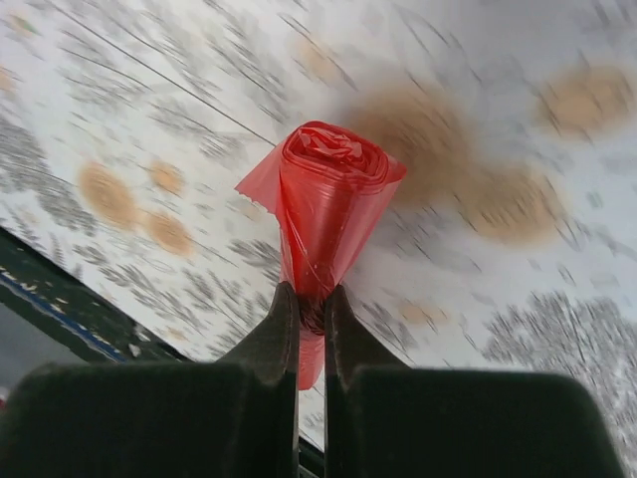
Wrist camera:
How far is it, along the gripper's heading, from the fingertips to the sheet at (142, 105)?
~76 millimeters
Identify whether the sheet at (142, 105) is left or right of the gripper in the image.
Left
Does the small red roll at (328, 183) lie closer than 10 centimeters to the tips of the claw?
Yes
